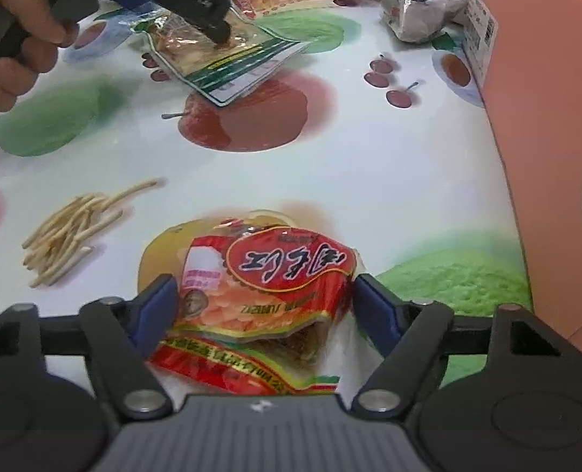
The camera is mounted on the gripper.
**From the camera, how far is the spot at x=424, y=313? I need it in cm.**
9.2 centimetres

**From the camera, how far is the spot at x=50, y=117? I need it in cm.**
24.0 centimetres

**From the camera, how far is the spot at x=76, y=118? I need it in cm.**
23.9 centimetres

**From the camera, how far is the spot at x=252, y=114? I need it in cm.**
24.6 centimetres

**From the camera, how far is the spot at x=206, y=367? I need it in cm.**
11.9 centimetres

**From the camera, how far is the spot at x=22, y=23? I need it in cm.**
15.8 centimetres

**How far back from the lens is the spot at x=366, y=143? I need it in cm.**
23.2 centimetres

